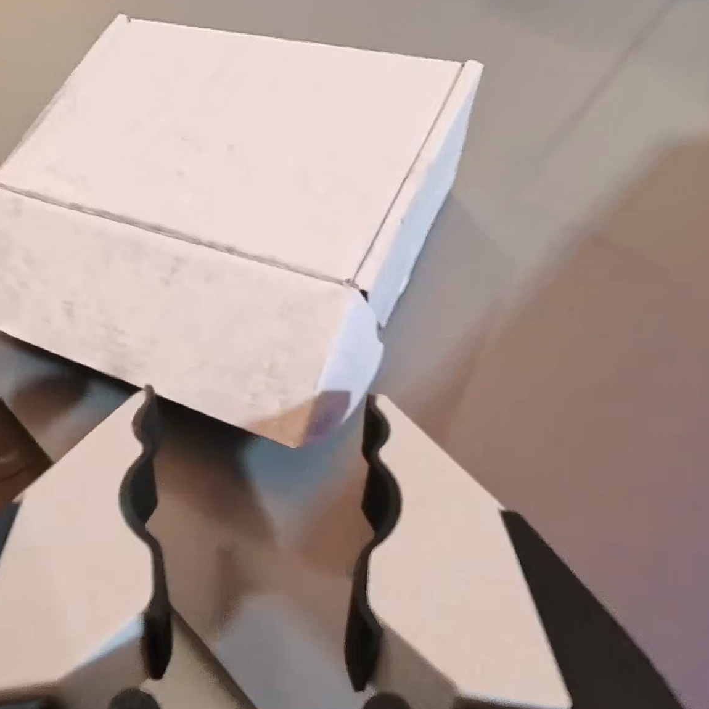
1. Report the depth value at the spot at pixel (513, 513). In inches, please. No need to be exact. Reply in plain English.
The spot at pixel (513, 513) lies at roughly 4 inches from the camera.
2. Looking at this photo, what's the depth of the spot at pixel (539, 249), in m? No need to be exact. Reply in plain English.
From the lens, the spot at pixel (539, 249) is about 0.23 metres away.
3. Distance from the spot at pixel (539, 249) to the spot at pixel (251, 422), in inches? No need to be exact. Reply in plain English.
Going straight from the spot at pixel (251, 422) to the spot at pixel (539, 249) covers 6 inches.
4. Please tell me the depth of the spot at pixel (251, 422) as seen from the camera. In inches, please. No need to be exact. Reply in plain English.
The spot at pixel (251, 422) sits 6 inches from the camera.
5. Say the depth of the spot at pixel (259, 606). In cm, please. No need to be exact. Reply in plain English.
The distance from the camera to the spot at pixel (259, 606) is 15 centimetres.
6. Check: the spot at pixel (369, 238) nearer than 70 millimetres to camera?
no
